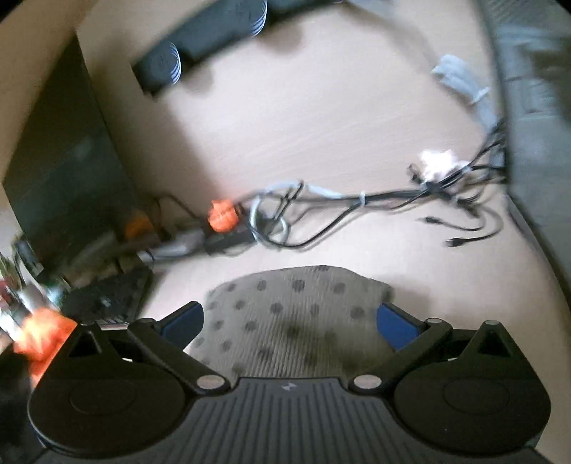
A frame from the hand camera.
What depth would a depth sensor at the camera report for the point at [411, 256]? 28.7 cm
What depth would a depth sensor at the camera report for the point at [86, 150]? 31.9 cm
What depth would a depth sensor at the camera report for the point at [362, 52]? 26.3 cm
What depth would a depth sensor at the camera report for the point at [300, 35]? 26.7 cm
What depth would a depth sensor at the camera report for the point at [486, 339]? 6.9 cm
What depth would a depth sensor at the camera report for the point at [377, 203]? 36.9 cm
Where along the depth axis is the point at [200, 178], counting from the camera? 45.4 cm
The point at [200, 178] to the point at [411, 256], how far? 37.0 cm
